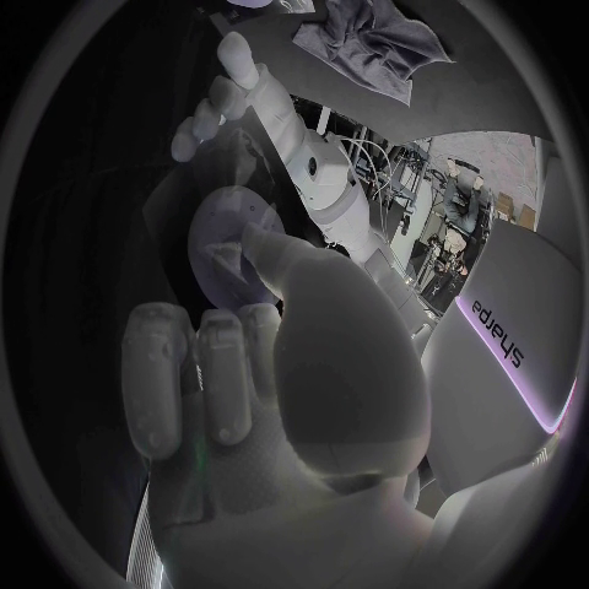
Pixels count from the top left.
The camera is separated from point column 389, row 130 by 408 mm.
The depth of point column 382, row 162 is 647 mm.
